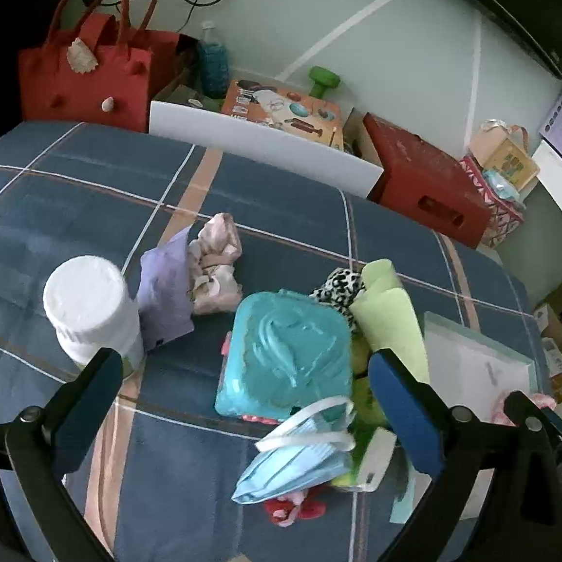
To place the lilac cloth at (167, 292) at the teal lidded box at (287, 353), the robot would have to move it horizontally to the right in the image.
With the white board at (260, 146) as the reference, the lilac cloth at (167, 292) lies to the left in the picture.
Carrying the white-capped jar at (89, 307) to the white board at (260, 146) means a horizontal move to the right in the frame.
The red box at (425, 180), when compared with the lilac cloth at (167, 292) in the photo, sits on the right.
